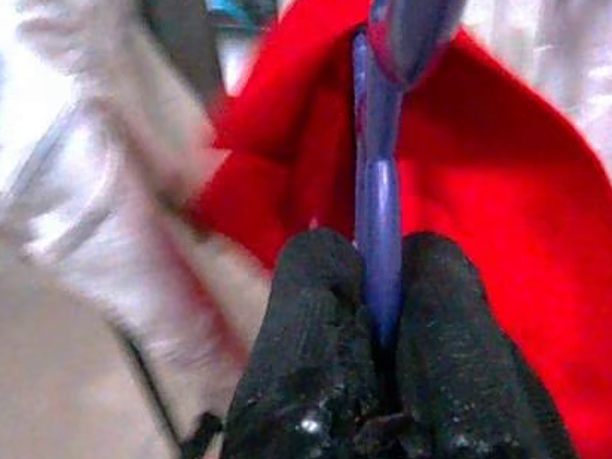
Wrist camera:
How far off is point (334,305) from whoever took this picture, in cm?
Close to 7.1 cm.
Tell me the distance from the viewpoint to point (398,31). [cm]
6.3 cm, roughly.
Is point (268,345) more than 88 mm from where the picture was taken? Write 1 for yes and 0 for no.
0
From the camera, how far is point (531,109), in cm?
About 11.9 cm.
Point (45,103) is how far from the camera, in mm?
It's 330 mm away.
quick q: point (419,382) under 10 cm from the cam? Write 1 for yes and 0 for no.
1
